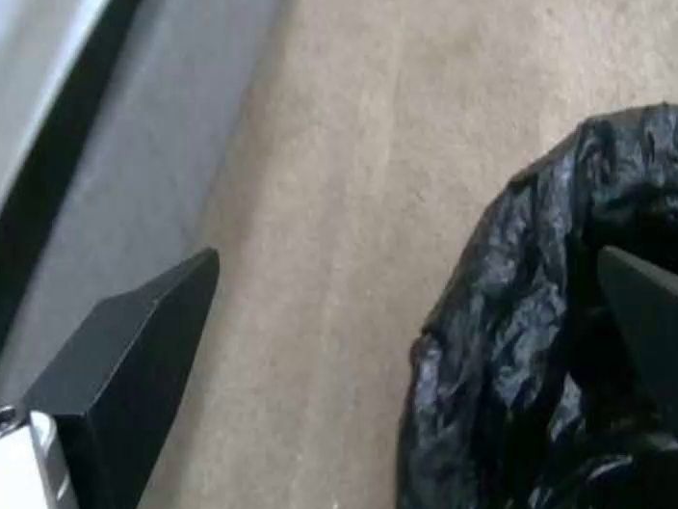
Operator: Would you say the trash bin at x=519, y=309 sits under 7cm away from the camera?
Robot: No.
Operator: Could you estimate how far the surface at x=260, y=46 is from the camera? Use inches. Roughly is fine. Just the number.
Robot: 22
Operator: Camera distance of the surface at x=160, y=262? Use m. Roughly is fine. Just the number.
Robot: 0.46
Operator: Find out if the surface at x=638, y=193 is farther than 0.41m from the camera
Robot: No.
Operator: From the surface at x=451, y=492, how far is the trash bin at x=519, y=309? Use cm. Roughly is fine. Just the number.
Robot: 6
